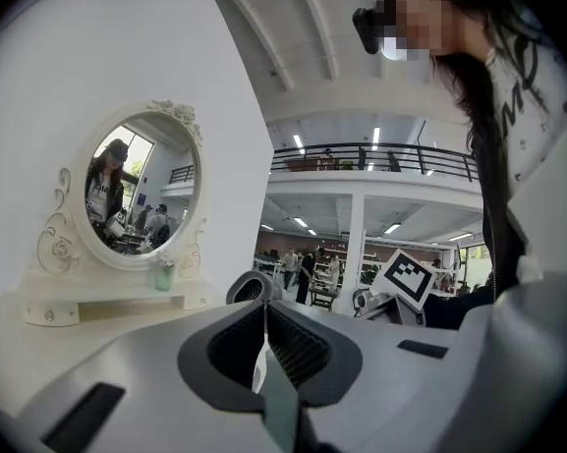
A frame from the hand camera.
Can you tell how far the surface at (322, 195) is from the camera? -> Depth: 2959 millimeters.
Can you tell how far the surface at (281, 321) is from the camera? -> Depth: 86 millimeters.
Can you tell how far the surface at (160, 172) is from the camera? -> Depth: 463 millimeters.
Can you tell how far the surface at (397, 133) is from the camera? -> Depth: 3657 millimeters.
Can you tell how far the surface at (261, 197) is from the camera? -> Depth: 1230 millimeters.
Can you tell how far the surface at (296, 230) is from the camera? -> Depth: 5636 millimeters.
